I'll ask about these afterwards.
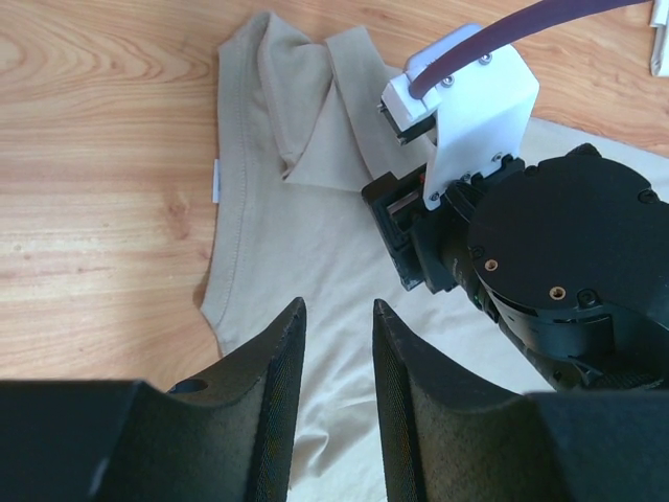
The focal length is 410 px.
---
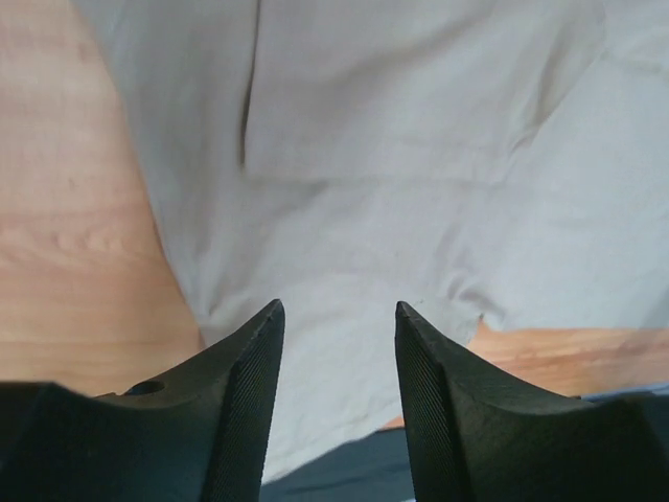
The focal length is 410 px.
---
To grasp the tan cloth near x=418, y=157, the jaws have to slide right.
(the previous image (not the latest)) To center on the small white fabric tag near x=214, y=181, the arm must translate left.
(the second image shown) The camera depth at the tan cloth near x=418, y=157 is 0.233 m.
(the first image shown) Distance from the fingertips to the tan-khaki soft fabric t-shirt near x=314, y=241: 0.183 m.
